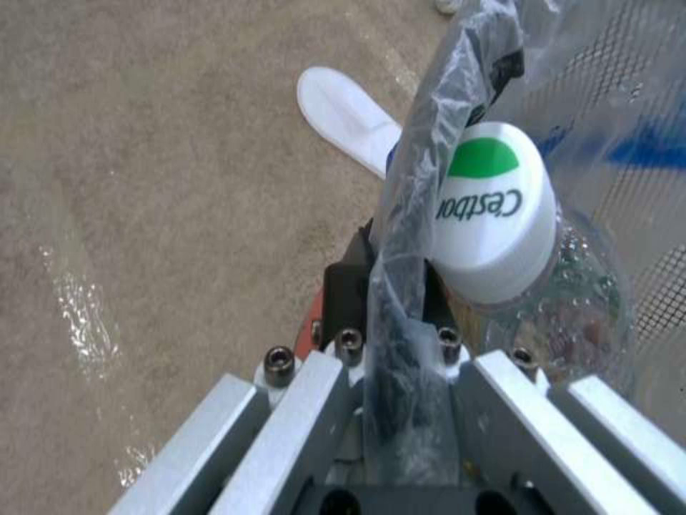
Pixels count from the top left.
> What's the distance to pixel 546,129 from the camera position? In cm, please.
17 cm
> What's the range from the camera to pixel 11,176? In cm, please.
43 cm
> Pixel 40,162 to pixel 276,36, how far? In cm, please.
38 cm
> I wonder if pixel 643,212 is further away from the camera than pixel 276,36. Reply YES or NO.
NO
> Is pixel 40,162 less than 100 cm from the camera? Reply YES or NO.
YES
